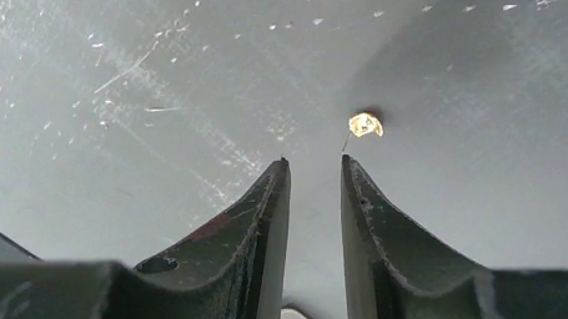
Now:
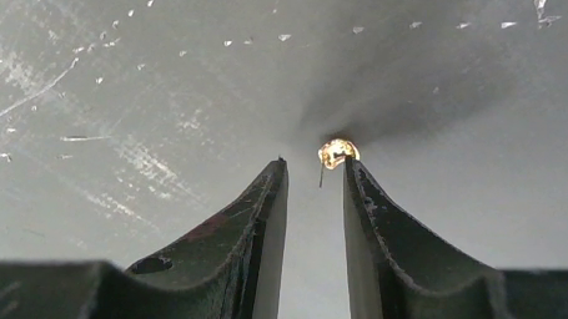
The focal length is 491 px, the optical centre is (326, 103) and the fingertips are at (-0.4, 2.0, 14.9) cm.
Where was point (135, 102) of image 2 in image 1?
[201, 78]
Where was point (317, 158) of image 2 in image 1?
[348, 128]
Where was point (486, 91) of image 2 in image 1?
[495, 68]
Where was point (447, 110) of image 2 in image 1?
[461, 86]
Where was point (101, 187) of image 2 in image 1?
[175, 153]
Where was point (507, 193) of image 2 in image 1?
[522, 167]
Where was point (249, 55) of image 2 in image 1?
[289, 37]
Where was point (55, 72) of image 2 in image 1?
[141, 53]
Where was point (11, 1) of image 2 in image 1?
out of view
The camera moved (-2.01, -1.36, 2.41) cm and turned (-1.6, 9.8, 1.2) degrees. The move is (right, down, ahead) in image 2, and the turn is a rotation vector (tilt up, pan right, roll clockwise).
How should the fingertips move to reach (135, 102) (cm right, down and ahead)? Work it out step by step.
Match in image 1: (201, 78)
Lens distortion: small
With the camera's turn undone = (201, 78) rotated by (1.6, -9.8, -1.2) degrees = (106, 66)
Shift in y = 66 − 102 = -36 px
Pixels from centre = 66 − 103 = -37 px
Depth = (focal length × move down − pixels from centre × move ahead) / shift = (491 × (-1.36) − (-37) × 2.41) / (-36) = (-667.76 − (-89.17)) / (-36) = -578.59 / (-36) = 16.1 cm
Right of the camera = (x − centre x) × depth / focal length = (135 − 326) × 16.1 / 491 = -6.3 cm
Down from the camera = (y − centre y) × depth / focal length = (102 − 103) × 16.1 / 491 = 0.0 cm
Offset = (right, down, depth) − fingertips = (-6.3, 0.0, 16.1) − (-0.4, 2.0, 14.9) = (-5.9, -2.0, 1.2) cm
Is that point where the fingertips would close? no
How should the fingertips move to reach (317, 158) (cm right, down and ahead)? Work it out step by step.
Match in image 1: (348, 128)
Lens distortion: small
With the camera's turn undone = (348, 128) rotated by (1.6, -9.8, -1.2) degrees = (264, 115)
Shift in x = 264 − 317 = -53 px
Pixels from centre = 264 − 326 = -62 px
Depth = (focal length × move right − pixels from centre × move ahead) / shift = (491 × (-2.01) − (-62) × 2.41) / (-53) = (-986.91 − (-149.42)) / (-53) = -837.49 / (-53) = 15.8 cm
Right of the camera = (x − centre x) × depth / focal length = (317 − 326) × 15.8 / 491 = -0.3 cm
Down from the camera = (y − centre y) × depth / focal length = (158 − 103) × 15.8 / 491 = 1.8 cm
Offset = (right, down, depth) − fingertips = (-0.3, 1.8, 15.8) − (-0.4, 2.0, 14.9) = (0.1, -0.2, 0.9) cm
Is that point where the fingertips would close? maybe
